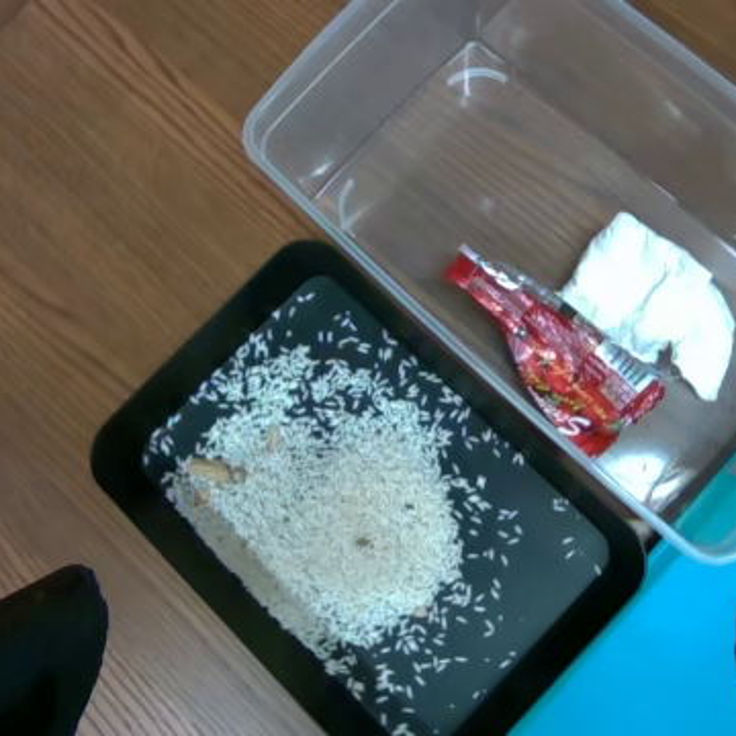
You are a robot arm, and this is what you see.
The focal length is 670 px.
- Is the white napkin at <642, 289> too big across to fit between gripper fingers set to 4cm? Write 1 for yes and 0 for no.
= 1
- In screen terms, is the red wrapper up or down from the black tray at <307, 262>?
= down
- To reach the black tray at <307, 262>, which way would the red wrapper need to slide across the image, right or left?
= left
